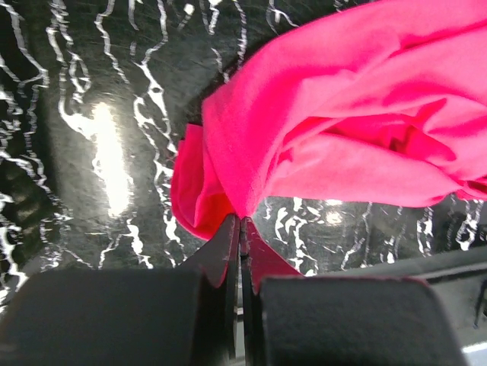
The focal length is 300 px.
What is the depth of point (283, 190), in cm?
26.2
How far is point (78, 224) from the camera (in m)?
0.254
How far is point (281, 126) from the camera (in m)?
0.194
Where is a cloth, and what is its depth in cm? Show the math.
Location: (361, 106)
Edges: (317, 20), (343, 200)
Span in the image = sqrt((343 - 317)^2 + (200 - 20)^2) = 182 px
Real span: about 15.1 cm
Distance from the camera = focal length * real span / span in the image = 300 * 15.1 / 182 = 24.9 cm
